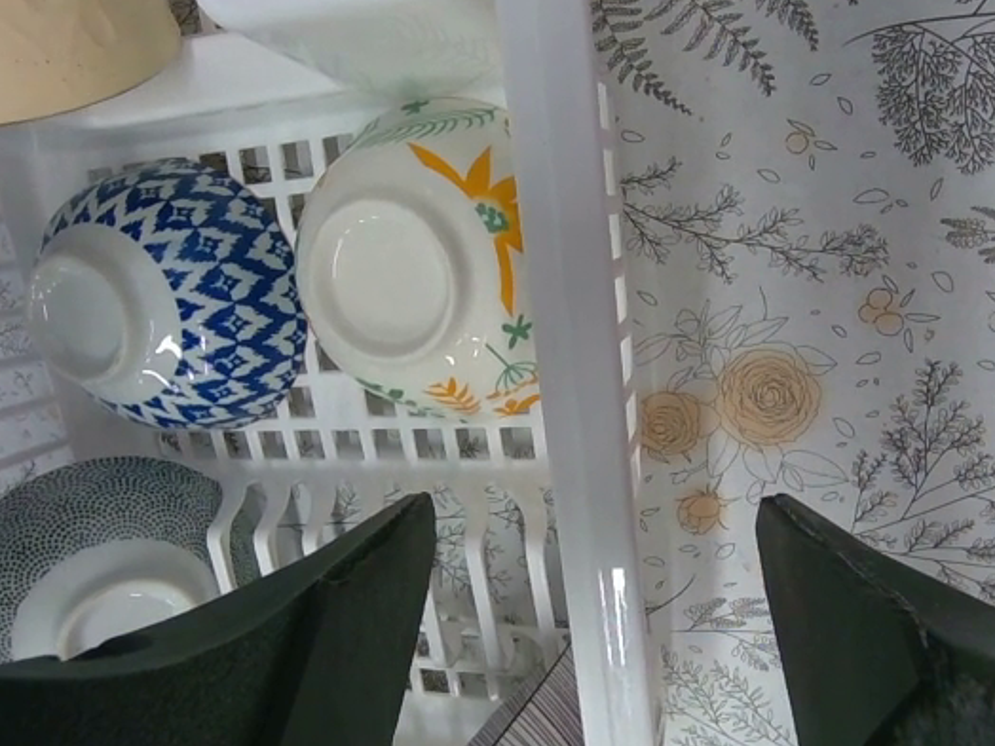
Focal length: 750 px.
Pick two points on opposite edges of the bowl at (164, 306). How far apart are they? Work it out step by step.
Physical size ≈ 10.9 cm
Opposite edges: (167, 160), (167, 428)
Size in the image = 428 - 160 = 268 px
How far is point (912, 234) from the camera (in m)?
0.26
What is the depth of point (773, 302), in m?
0.28
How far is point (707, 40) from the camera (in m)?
0.26
